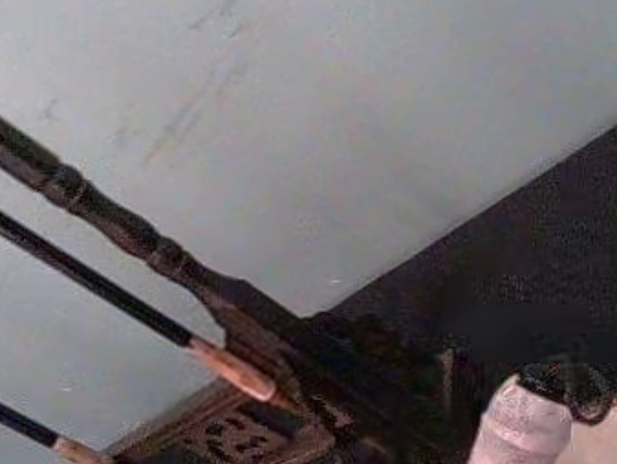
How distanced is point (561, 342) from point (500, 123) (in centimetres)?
12.7

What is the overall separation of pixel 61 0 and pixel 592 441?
0.32 meters

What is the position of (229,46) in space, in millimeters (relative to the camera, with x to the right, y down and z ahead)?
(-41, -95, 376)

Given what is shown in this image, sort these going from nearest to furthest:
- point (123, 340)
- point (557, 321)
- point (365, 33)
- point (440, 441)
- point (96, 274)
1. point (96, 274)
2. point (440, 441)
3. point (557, 321)
4. point (365, 33)
5. point (123, 340)

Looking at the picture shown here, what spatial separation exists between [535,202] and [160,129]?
21.3cm

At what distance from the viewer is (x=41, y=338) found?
0.59 meters

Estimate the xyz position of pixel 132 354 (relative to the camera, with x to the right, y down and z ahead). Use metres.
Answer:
(-0.144, 0.101, 0.581)

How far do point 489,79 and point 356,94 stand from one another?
68 mm

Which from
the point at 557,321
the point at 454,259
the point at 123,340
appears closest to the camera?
the point at 557,321

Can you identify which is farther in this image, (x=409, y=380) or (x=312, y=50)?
(x=312, y=50)

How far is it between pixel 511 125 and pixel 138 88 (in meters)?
0.20

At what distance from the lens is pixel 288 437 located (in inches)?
12.36

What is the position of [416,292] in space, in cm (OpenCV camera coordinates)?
(6.3, 3.6, 42.1)

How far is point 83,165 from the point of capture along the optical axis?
44.6 cm

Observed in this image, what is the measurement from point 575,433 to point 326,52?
215mm

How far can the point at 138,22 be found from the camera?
373 mm

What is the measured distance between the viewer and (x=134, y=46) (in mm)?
383

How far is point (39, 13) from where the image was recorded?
0.38 meters

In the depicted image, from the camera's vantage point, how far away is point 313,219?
0.45m

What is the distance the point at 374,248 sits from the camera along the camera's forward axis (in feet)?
1.50

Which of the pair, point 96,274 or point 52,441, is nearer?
point 96,274

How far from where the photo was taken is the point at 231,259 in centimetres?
48.5

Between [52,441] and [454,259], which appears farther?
[454,259]
